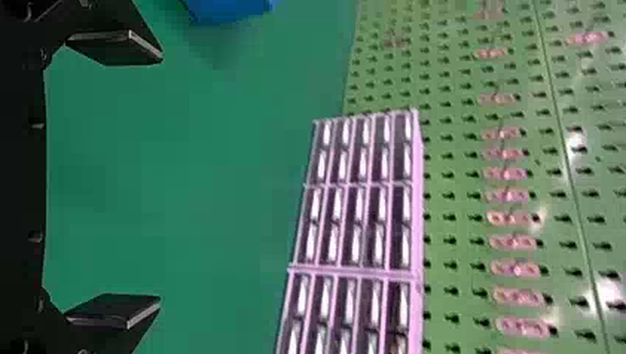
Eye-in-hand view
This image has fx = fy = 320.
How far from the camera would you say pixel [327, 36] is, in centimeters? ~82.6 centimeters
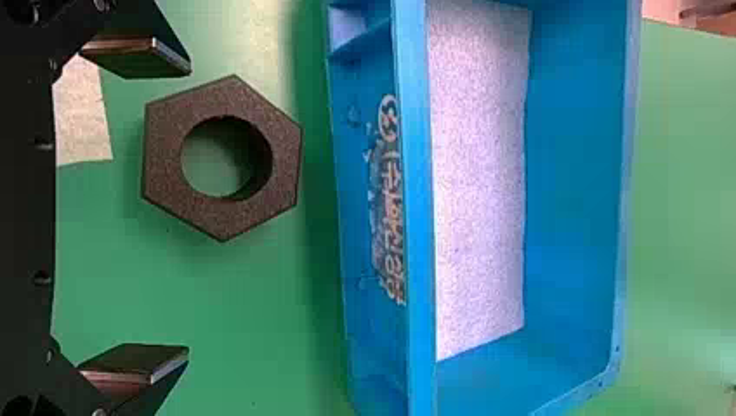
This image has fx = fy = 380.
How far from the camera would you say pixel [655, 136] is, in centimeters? ~53.9 centimeters
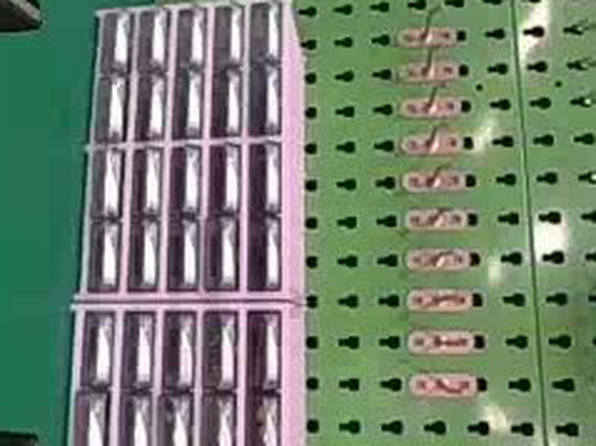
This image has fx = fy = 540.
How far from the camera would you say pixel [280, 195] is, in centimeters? ~53.7 centimeters
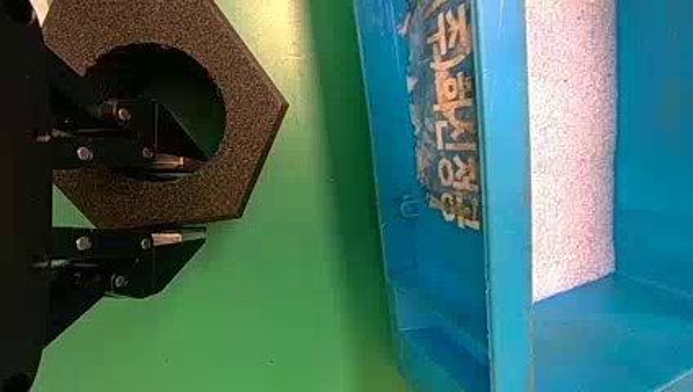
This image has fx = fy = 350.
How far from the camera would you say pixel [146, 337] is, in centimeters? ~19.0 centimeters
